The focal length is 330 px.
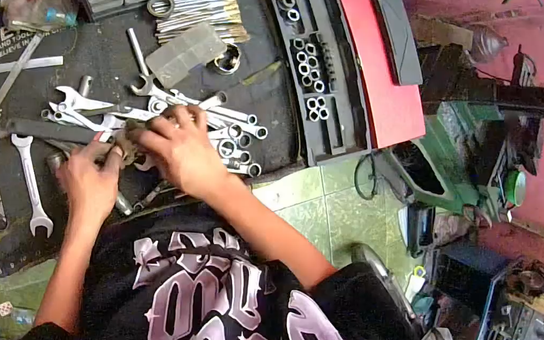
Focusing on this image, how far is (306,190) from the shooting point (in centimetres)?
152.2

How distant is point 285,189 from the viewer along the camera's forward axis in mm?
1504

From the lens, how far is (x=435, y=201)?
5.364 feet

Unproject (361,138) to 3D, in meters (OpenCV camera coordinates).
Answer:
(0.196, -0.072, 0.698)

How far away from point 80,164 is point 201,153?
0.17 meters

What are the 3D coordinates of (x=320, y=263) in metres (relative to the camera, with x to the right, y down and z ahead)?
(0.066, 0.116, 0.414)

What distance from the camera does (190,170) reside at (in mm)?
435

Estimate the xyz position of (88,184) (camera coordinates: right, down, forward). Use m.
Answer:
(-0.230, 0.014, 0.369)

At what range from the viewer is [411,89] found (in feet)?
2.38

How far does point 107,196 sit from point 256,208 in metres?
0.20

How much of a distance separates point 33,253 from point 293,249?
0.45 m

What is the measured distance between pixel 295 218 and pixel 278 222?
3.624 ft

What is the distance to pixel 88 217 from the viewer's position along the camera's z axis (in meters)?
0.36

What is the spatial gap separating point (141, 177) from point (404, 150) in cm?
141.2

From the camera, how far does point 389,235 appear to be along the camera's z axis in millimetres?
1767

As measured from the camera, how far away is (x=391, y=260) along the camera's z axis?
1.82 metres

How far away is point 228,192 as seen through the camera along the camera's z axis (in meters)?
0.45
